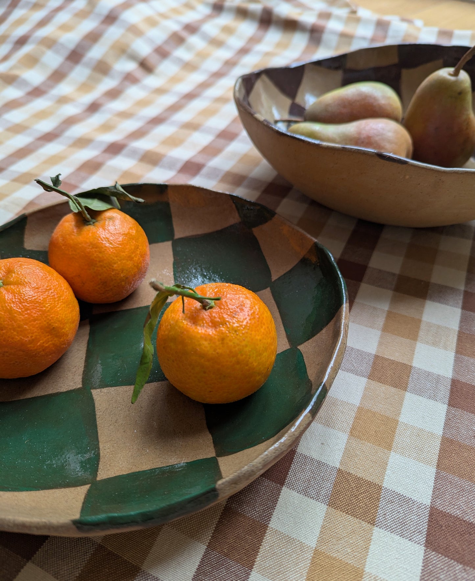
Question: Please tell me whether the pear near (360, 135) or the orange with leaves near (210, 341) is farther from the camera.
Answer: The pear

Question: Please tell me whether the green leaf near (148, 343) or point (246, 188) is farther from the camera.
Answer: Point (246, 188)

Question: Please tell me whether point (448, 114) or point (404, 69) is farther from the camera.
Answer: Point (404, 69)

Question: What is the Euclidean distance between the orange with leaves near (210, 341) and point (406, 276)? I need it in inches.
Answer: 8.3 in

